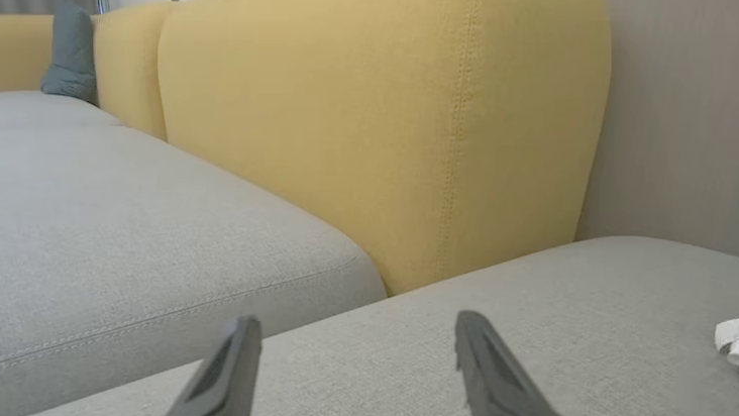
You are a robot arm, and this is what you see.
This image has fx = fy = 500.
In camera coordinates, point 549,307 has a depth of 39 cm.
Point 59,283 lies at roughly 45 cm from the camera.
Relative to the camera, point 623,398 sits at a depth of 27 cm.
The depth of point 640,205 is 71 cm.
Between point 420,35 and point 100,151, the object deeper in the scene is point 100,151.
From the lens, point 302,188 is about 82 cm away.
The straight-line distance between point 549,307 and point 302,188 is 51 cm.
Point 420,35 lies at a distance from point 623,398 of about 44 cm.
